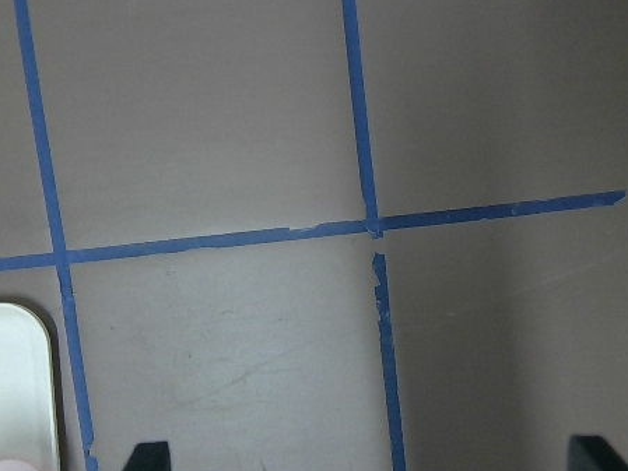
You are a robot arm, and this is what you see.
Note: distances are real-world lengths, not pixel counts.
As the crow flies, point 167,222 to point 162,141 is 2.4 inches.
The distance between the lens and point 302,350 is 19.6 inches.
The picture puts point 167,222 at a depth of 19.3 inches.
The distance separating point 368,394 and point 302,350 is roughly 2.4 inches.
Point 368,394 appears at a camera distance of 19.7 inches.
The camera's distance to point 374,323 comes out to 19.4 inches.
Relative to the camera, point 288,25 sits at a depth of 18.4 inches.
